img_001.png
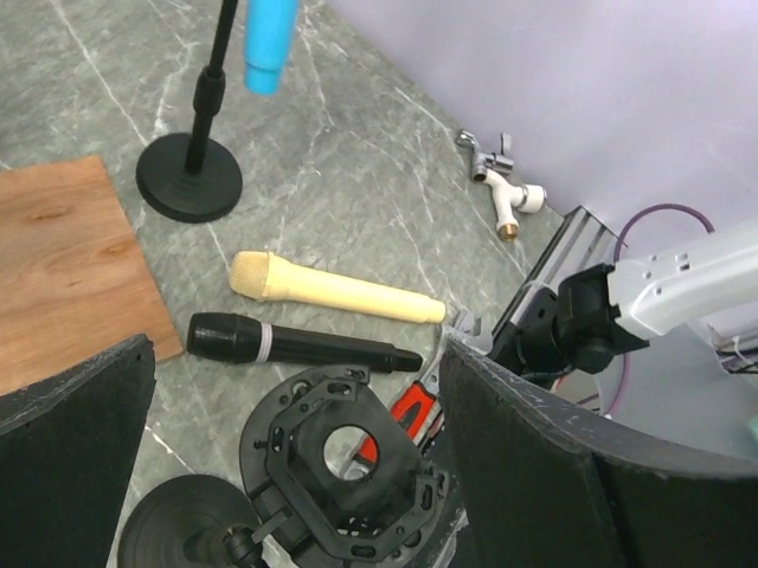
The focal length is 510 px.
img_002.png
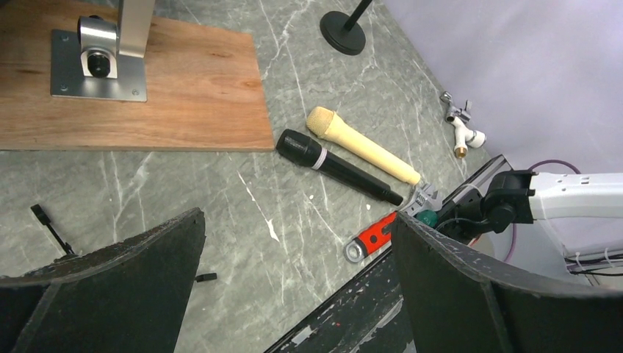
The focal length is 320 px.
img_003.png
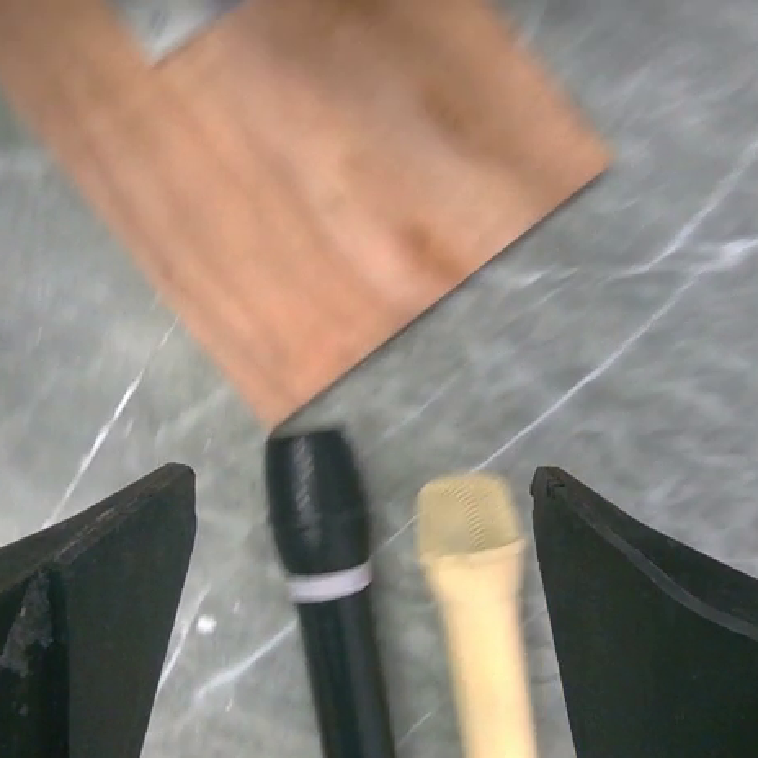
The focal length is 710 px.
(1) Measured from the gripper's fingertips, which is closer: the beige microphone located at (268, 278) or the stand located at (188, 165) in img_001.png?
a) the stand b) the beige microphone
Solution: b
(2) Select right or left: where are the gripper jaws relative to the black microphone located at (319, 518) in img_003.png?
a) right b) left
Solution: a
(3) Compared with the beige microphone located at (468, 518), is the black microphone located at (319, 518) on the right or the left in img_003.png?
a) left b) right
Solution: a
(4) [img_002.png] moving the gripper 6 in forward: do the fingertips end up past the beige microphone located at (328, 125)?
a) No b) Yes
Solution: a
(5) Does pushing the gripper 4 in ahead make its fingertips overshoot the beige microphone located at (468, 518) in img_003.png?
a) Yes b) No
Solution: a
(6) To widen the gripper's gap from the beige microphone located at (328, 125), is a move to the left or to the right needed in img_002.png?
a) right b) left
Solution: b
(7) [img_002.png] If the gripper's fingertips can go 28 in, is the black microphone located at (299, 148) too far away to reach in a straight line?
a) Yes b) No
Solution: b
